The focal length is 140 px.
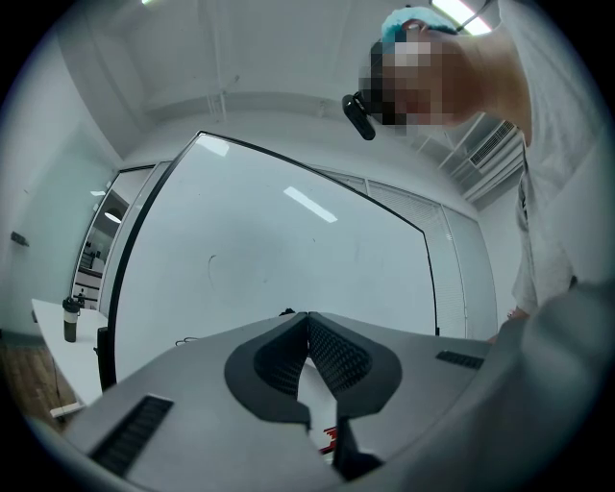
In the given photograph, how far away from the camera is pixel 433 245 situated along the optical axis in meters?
1.14

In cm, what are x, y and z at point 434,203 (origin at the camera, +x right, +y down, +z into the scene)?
(150.4, -49.7, 135.6)

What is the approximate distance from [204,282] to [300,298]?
20.2 cm

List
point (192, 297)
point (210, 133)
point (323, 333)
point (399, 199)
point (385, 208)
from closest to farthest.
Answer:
point (323, 333) < point (192, 297) < point (210, 133) < point (385, 208) < point (399, 199)

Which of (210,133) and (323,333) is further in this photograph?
(210,133)

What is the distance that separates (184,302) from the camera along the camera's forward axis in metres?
0.21

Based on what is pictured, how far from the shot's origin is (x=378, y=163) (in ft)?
4.50

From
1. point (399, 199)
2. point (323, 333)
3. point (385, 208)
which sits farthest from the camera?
point (399, 199)

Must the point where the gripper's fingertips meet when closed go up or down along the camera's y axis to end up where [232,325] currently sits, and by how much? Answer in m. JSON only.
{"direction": "down", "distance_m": 0.099}

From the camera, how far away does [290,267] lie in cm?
32.8

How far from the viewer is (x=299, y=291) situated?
0.32 meters

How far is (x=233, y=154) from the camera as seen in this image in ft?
1.14

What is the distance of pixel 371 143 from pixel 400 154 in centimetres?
43.8

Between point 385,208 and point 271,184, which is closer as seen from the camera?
point 271,184

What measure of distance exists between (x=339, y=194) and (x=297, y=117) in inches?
69.35

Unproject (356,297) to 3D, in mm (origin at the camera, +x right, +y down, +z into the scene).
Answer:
(136, 147, 382)

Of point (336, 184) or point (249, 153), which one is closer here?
point (249, 153)

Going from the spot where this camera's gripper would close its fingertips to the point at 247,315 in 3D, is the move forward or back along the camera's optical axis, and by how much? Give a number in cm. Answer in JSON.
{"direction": "forward", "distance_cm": 14.6}

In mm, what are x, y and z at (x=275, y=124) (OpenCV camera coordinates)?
(-372, -1405, 1379)

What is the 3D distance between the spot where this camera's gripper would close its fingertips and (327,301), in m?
0.25

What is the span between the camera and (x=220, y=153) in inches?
13.02

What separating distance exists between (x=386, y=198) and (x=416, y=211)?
14.67 inches

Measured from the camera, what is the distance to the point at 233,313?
0.807ft

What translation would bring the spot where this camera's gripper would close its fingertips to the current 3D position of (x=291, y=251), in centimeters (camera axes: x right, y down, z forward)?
(-4.5, -3.9, 23.2)

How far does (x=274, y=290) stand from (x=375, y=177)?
1.46 m

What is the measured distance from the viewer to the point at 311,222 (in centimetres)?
39.5

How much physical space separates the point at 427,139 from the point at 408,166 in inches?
25.61
